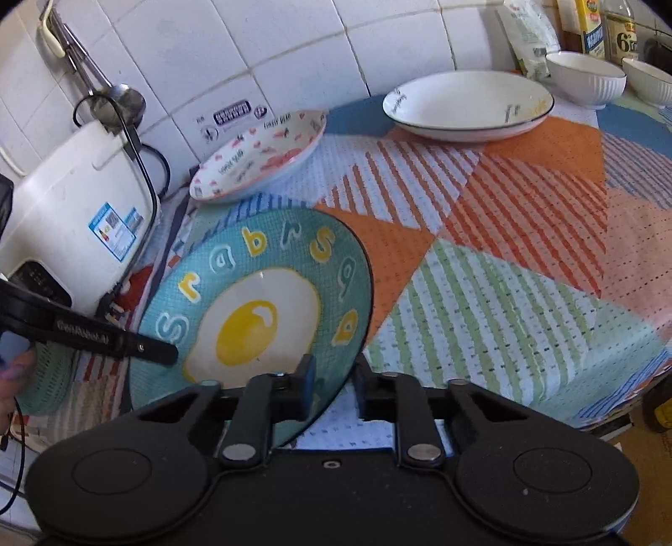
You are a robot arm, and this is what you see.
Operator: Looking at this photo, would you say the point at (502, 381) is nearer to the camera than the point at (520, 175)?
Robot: Yes.
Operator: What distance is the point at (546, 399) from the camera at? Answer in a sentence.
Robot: I'd estimate 133 millimetres.
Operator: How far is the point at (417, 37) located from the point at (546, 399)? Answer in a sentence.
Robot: It comes to 482 millimetres.
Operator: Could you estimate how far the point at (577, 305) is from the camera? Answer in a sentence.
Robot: The camera is 143 millimetres from the point at (577, 305).
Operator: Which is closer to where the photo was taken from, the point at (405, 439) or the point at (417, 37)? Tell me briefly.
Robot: the point at (405, 439)
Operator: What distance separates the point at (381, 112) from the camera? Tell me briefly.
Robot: About 371 millimetres from the camera.
